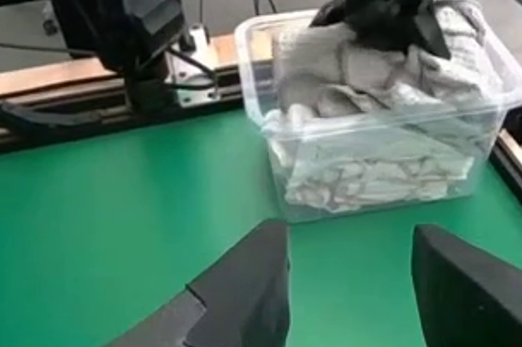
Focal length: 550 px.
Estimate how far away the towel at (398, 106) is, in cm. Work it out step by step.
Physical size ≈ 22.4 cm
Edge pixels: (269, 139), (502, 81)
Apparent size = sqrt((502 - 269)^2 + (139 - 81)^2) = 240 px
Distance from the camera = focal length * physical size / apparent size = 550 * 22.4 / 240 = 51.3 cm
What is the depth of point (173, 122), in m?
0.701
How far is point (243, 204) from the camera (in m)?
0.601
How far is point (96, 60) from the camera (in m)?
0.791
